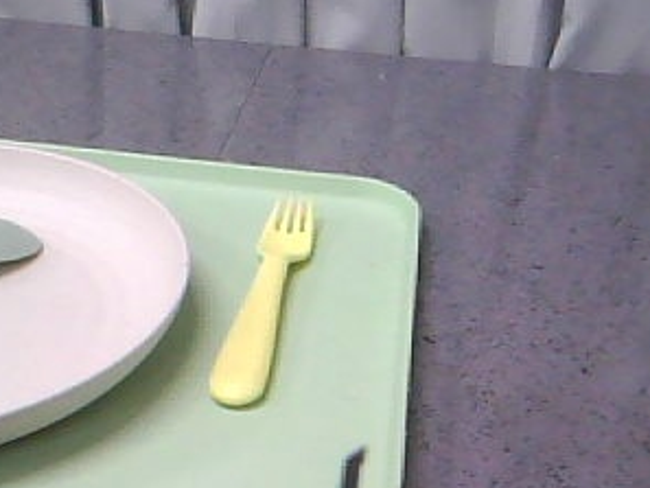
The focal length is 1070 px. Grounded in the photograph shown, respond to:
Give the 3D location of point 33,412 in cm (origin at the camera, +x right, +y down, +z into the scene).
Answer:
(-9.7, 5.6, 35.3)

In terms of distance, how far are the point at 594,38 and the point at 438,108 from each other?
14.2 centimetres

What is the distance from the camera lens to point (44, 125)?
2.084 ft

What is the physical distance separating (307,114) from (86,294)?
0.831 feet

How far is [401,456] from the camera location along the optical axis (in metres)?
0.372

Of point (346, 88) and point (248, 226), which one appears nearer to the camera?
point (248, 226)

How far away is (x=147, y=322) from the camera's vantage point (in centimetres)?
42.7

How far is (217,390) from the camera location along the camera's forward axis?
16.07 inches

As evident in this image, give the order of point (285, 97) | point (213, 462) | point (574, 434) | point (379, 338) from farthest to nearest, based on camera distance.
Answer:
point (285, 97)
point (379, 338)
point (574, 434)
point (213, 462)

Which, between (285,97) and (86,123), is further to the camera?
(285,97)

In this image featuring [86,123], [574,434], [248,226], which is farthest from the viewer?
[86,123]

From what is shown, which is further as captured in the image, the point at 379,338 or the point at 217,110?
the point at 217,110

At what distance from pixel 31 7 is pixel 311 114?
25.1 cm

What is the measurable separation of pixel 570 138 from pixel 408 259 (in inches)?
8.06

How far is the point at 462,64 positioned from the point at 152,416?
44.4 cm

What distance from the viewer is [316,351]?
1.454 feet

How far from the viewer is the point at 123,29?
31.00 inches

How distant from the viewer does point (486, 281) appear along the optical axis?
50.7cm

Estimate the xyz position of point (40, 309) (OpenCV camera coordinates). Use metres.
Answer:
(-0.120, 0.028, 0.449)

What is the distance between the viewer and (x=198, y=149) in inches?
24.44

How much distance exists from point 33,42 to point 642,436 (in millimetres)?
515

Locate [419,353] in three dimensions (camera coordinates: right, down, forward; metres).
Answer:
(0.040, 0.046, 0.452)

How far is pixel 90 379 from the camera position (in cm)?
36.5
